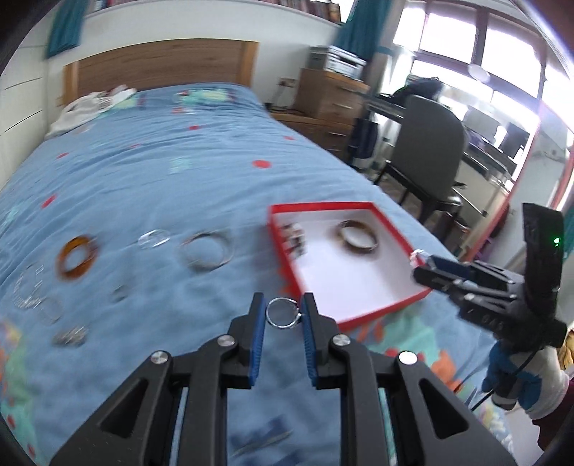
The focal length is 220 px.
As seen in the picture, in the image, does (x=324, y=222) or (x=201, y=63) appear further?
(x=201, y=63)

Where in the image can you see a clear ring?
[154, 238]

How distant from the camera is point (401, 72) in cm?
139.2

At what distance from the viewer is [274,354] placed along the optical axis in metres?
0.21

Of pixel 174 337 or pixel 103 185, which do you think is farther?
pixel 103 185

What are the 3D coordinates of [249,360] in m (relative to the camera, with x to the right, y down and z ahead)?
(-0.012, 0.043, 0.071)

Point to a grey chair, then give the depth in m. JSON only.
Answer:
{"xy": [427, 158], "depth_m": 0.841}

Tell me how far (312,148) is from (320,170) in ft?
0.70

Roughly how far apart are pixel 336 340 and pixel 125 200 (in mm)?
409

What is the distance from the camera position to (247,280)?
265 millimetres

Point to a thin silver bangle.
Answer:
(207, 251)

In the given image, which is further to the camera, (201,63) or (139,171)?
(201,63)

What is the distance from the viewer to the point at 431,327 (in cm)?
24.9

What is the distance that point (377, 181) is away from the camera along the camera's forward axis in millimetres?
1196

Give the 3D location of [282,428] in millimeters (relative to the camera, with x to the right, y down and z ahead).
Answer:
(-2, 177, 153)

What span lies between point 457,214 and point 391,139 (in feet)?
3.16

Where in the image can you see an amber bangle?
[77,258]

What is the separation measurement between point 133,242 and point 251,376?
0.944 feet

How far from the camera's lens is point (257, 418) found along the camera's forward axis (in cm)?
15.7

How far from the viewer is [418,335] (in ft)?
0.78

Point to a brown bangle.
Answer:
[359, 237]

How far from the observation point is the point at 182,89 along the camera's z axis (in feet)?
3.30

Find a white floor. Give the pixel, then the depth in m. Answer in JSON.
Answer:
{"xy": [353, 287], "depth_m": 0.294}
